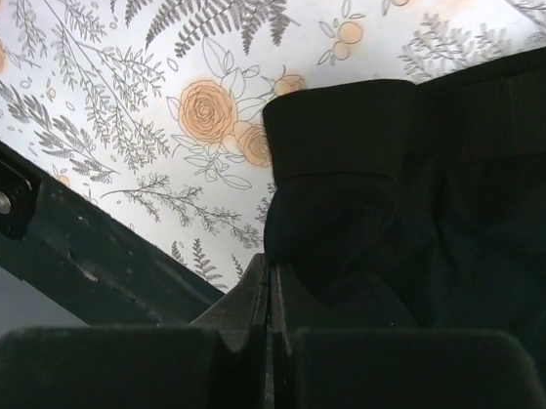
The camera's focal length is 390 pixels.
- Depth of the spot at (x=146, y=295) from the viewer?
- 0.316 m
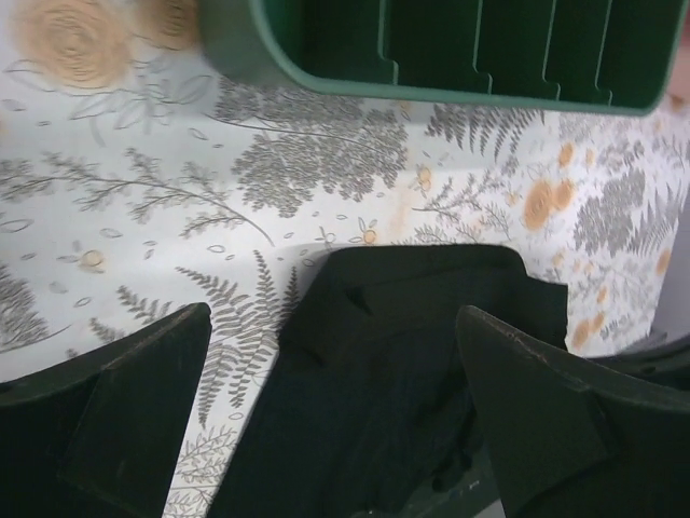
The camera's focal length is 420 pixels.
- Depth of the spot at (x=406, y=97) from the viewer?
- 0.166 m
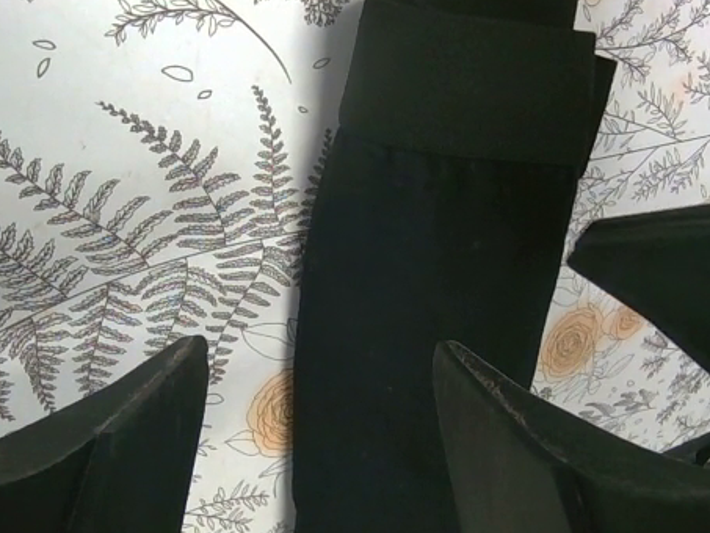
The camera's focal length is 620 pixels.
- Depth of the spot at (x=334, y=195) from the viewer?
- 0.190 m
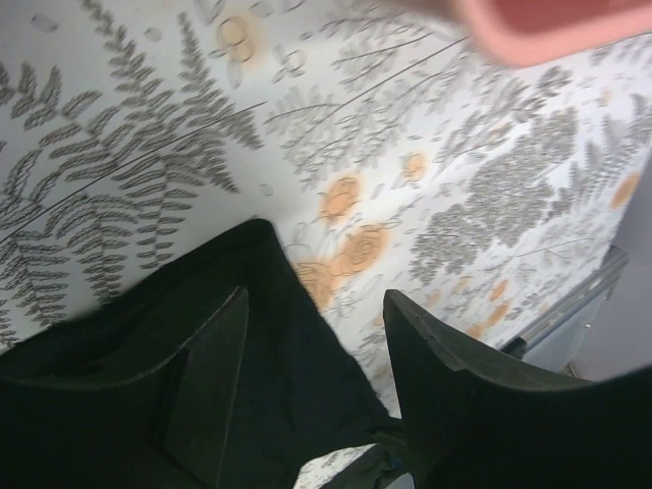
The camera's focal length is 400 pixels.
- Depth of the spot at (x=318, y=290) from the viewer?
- 0.210 m
